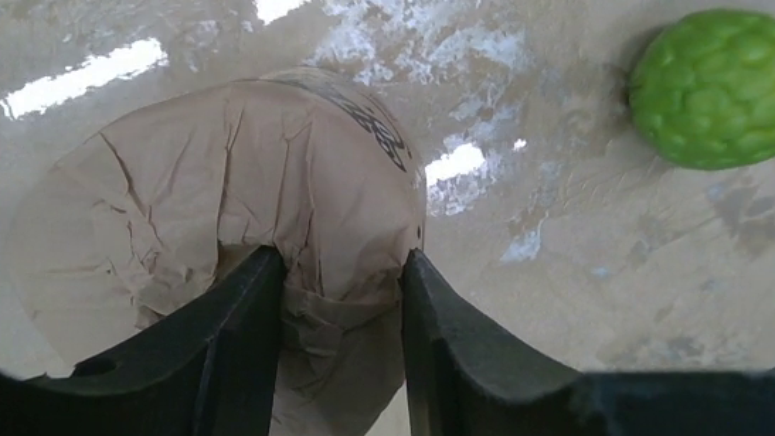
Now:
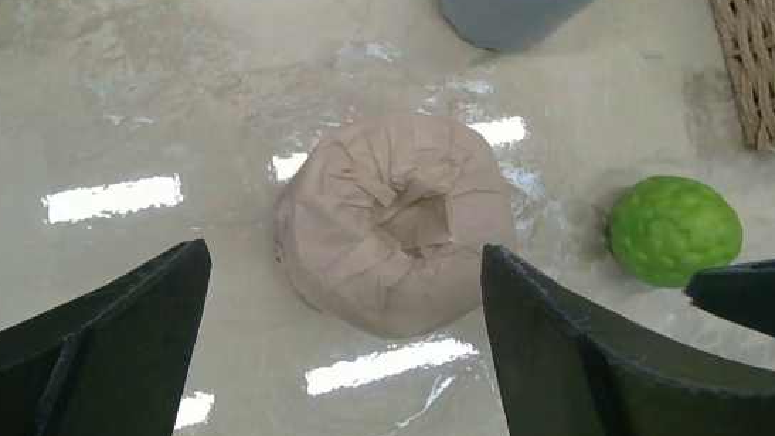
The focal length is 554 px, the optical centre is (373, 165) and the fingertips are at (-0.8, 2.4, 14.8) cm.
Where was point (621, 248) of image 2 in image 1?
[647, 130]
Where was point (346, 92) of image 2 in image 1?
out of view
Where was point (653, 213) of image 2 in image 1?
[696, 78]
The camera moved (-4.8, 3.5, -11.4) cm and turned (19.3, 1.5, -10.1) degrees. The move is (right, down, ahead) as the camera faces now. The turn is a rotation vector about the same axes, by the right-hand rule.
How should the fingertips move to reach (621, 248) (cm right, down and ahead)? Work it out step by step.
Same point in image 1: (647, 130)
Lens distortion: small
With the camera's turn undone = (647, 130) rotated by (-19.3, -1.5, 10.1) degrees = (628, 369)
Parallax in y = 369 - 248 = 121 px
Pixels from centre = 369 - 165 = 204 px
Depth = (focal length * move down - pixels from centre * move ahead) / parallax = (554 * 3.5 - 204 * (-11.4)) / 121 = (1939 - (-2325.6)) / 121 = 4264.6 / 121 = 35.2 cm
Right of the camera = (x - centre x) * depth / focal length = (621 - 373) * 35.2 / 554 = 15.8 cm
Down from the camera = (y - centre y) * depth / focal length = (248 - 165) * 35.2 / 554 = 5.3 cm
From the fingertips = (right, down, depth) - fingertips = (15.8, 5.3, 35.2) - (-0.8, 2.4, 14.8) = (16.6, 2.9, 20.4) cm
Between the fingers? no
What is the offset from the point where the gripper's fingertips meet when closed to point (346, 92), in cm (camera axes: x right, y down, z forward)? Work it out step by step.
Same point in image 1: out of view, so can't triangulate
Estimated depth ≈ 36.7 cm
Right of the camera = (x - centre x) * depth / focal length = (346 - 373) * 36.7 / 554 = -1.8 cm
Down from the camera = (y - centre y) * depth / focal length = (92 - 165) * 36.7 / 554 = -4.8 cm
From the fingertips = (right, down, depth) - fingertips = (-1.8, -4.8, 36.7) - (-0.8, 2.4, 14.8) = (-1.0, -7.2, 21.9) cm
Between the fingers? no
